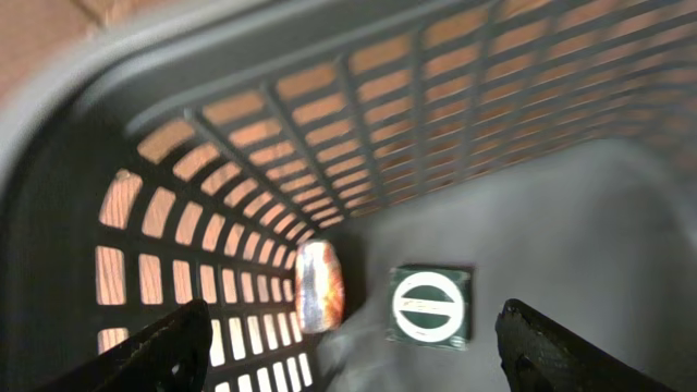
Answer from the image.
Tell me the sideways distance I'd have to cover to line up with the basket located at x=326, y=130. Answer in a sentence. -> That's 1.4 centimeters left.
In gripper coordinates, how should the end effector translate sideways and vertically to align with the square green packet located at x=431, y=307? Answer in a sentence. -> To line the gripper up with the square green packet located at x=431, y=307 in its own frame, it should move 6.8 centimeters right and 14.1 centimeters down.
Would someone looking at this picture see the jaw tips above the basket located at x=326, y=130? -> No.
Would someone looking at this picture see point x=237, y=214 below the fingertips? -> No.
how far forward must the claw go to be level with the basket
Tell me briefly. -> Close to 13.0 centimeters.
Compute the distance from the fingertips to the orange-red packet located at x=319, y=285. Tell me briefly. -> 20.4 centimeters, roughly.
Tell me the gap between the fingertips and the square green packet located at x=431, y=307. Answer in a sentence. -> The square green packet located at x=431, y=307 is 22.0 centimeters away.
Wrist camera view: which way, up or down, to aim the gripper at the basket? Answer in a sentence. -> Go up.
